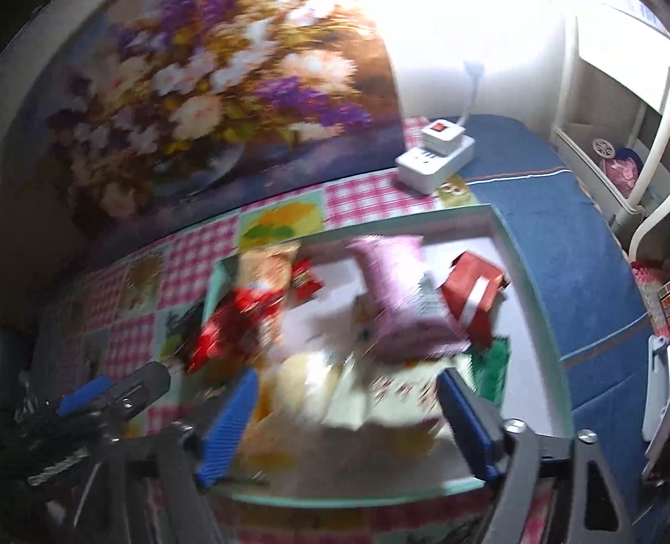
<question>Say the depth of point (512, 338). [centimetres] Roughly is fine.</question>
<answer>Depth: 19 centimetres.</answer>
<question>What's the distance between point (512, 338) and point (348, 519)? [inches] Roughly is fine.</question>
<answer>It's about 8 inches.</answer>
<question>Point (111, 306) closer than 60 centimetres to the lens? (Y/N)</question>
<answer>Y</answer>
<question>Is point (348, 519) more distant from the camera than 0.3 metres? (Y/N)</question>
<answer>N</answer>
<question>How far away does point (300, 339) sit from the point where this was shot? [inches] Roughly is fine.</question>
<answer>Around 9 inches.</answer>
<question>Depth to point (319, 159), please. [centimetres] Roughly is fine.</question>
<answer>Its depth is about 33 centimetres.</answer>
